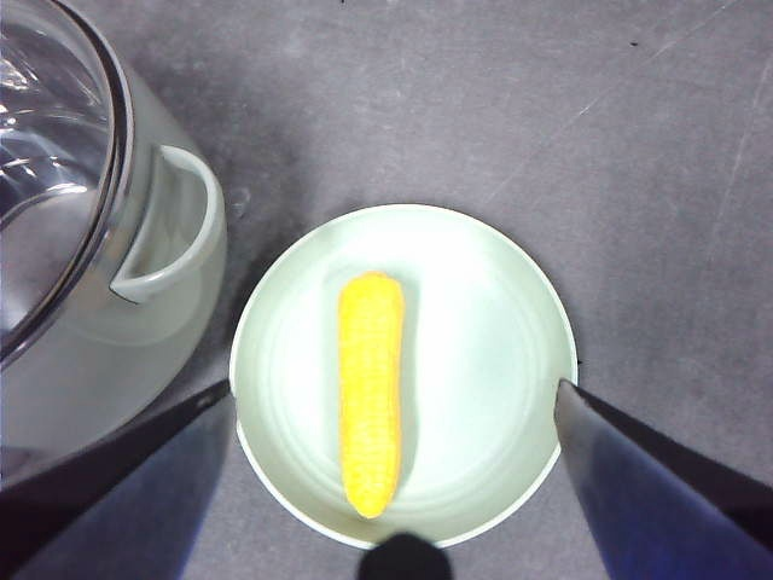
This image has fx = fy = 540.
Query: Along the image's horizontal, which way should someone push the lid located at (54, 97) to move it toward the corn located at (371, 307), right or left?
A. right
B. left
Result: A.
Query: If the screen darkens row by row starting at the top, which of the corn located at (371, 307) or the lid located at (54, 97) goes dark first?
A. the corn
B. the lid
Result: B.
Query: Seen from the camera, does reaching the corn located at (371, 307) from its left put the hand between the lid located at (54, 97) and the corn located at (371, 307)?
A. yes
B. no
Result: A.
